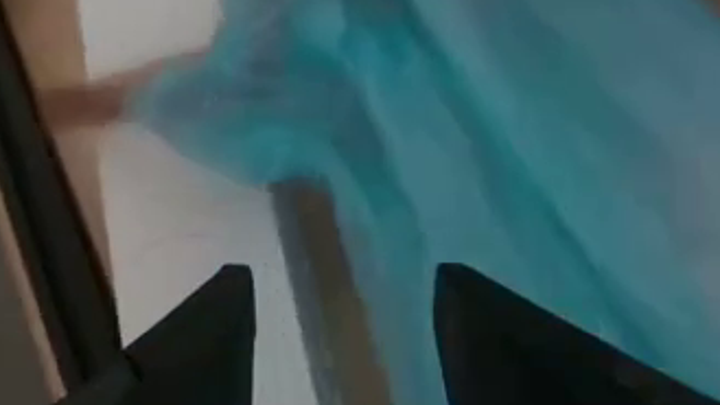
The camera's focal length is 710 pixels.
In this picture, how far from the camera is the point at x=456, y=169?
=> 7.9 inches.
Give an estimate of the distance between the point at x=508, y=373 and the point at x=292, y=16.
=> 5.5 inches.
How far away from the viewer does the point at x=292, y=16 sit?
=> 7.7 inches.
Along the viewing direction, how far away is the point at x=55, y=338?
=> 8.8 inches.
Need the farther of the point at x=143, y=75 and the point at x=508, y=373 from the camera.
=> The point at x=143, y=75.
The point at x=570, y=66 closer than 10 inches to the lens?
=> Yes.
